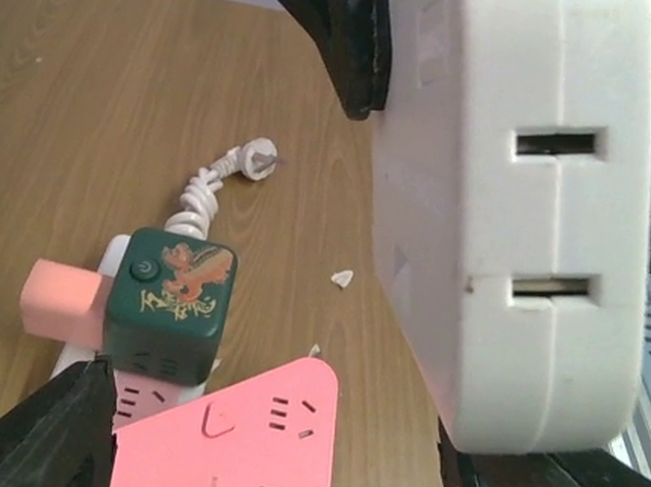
Prompt: If this photo were flipped vertically, top to bottom, would the dark green cube adapter be on the left or right side of the pink block at x=62, y=297?
Response: right

Prompt: Working right-to-left across the frame, which of the pink block at x=62, y=297 and the dark green cube adapter gets handled last, the dark green cube adapter or the pink block at x=62, y=297?
Response: the pink block

